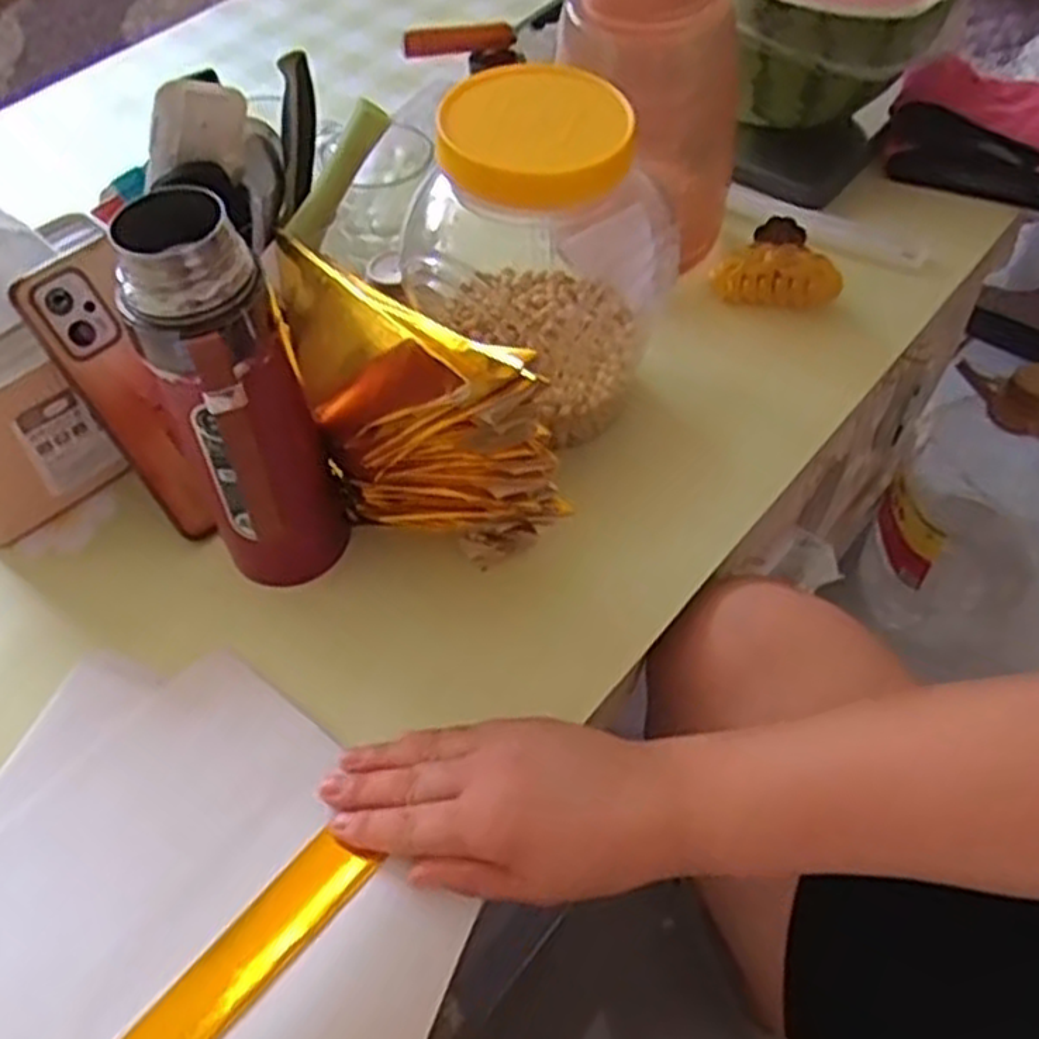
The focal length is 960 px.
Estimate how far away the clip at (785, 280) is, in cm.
64.6
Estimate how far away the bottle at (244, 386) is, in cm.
45.5
